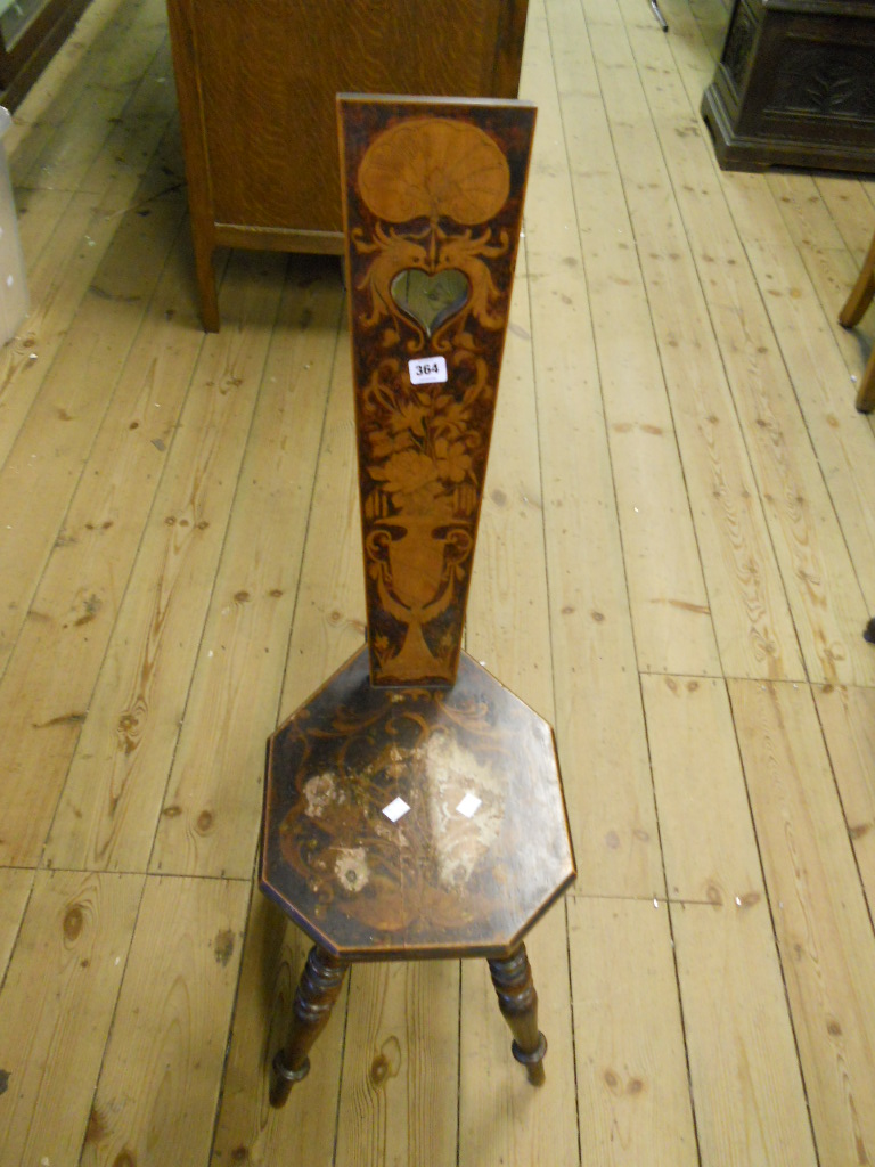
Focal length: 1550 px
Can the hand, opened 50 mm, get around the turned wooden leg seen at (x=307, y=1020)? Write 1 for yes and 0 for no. 1
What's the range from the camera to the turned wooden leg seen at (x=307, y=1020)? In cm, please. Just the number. 173.6
